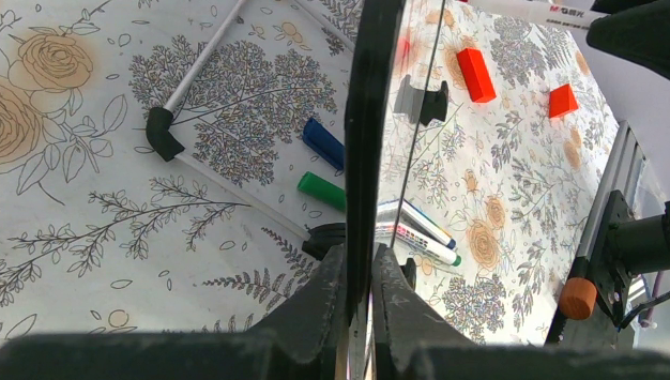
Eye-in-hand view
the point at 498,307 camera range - 36 centimeters
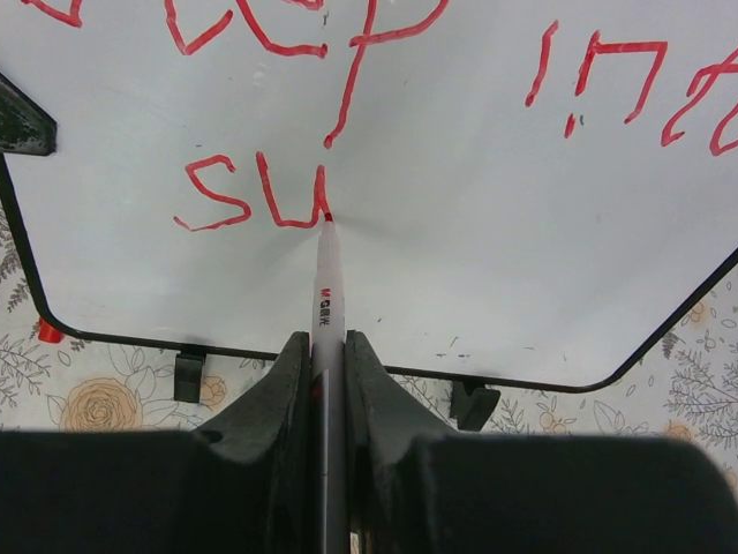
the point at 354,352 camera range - 12 centimeters
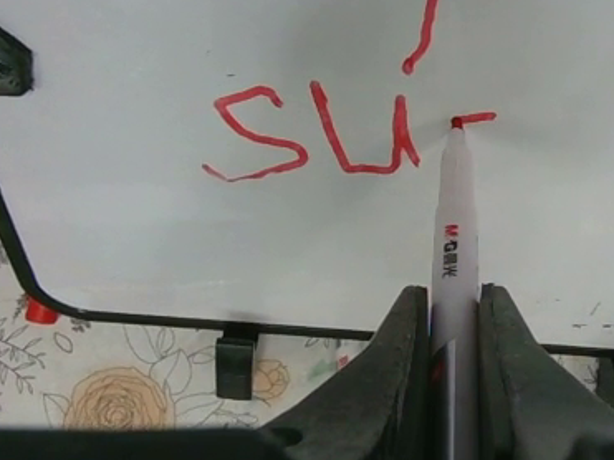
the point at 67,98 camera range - 20 centimeters
